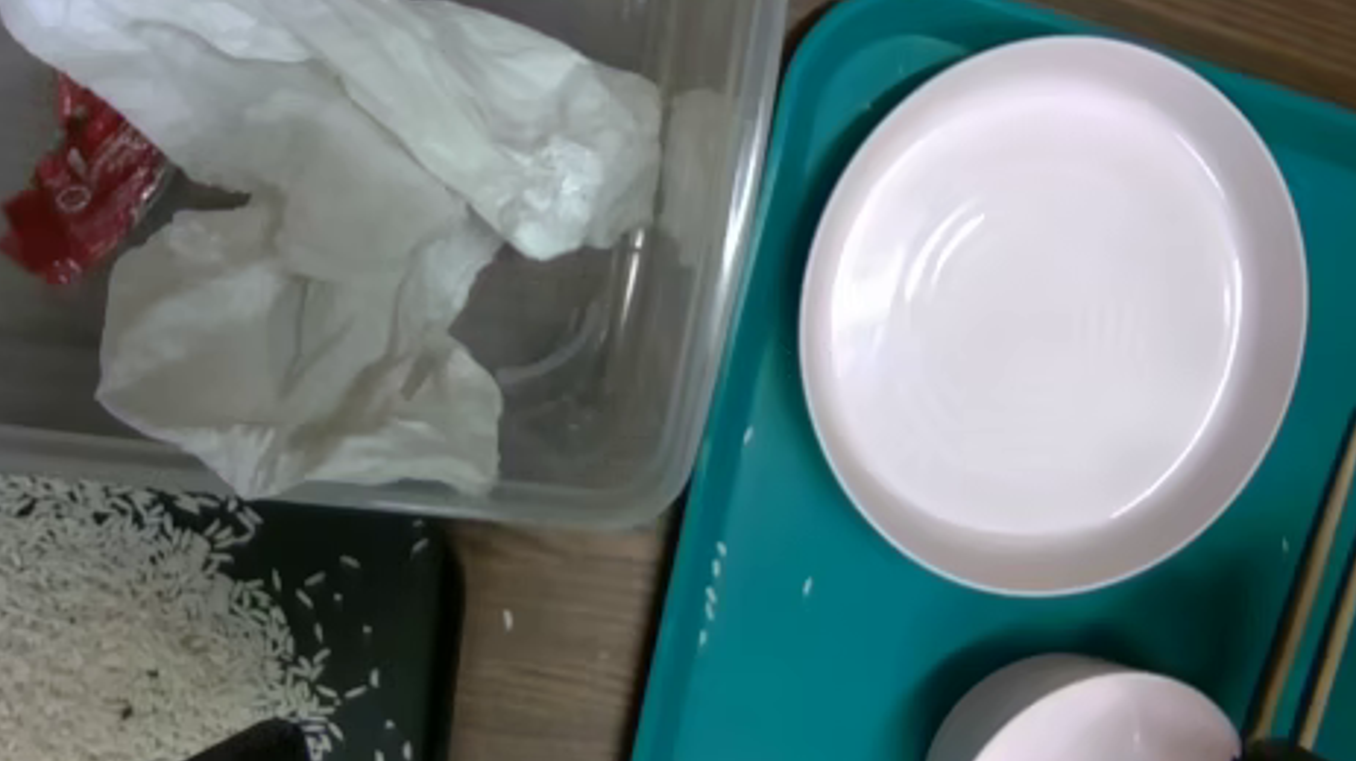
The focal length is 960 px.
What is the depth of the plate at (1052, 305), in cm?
32.3
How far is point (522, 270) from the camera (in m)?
0.291
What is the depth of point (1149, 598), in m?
0.367
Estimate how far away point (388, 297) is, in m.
0.235
